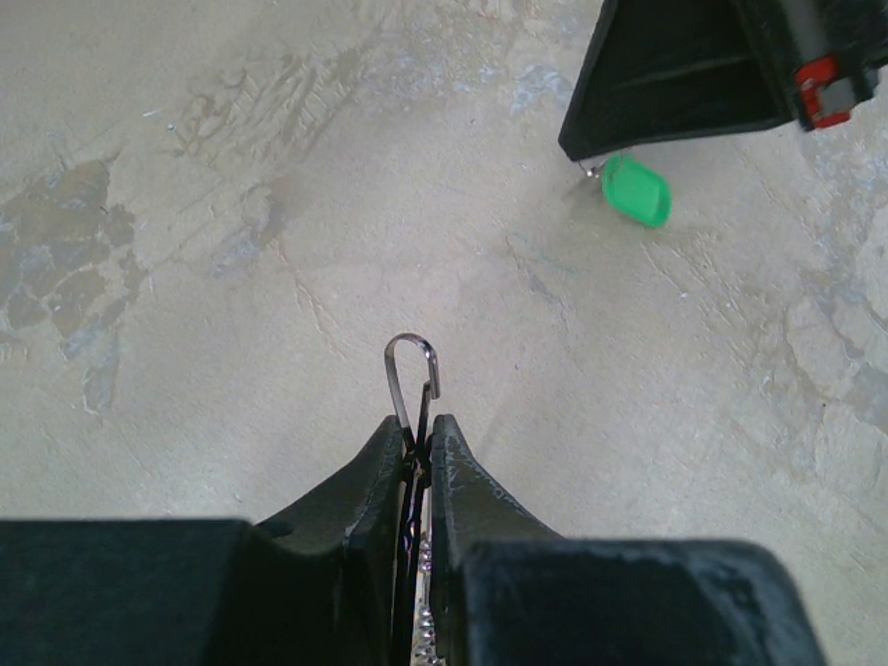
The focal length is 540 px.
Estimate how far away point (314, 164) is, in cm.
24.6
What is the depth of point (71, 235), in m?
0.237
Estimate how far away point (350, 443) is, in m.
0.220
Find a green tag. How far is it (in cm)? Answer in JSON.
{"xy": [633, 188], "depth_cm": 22.6}
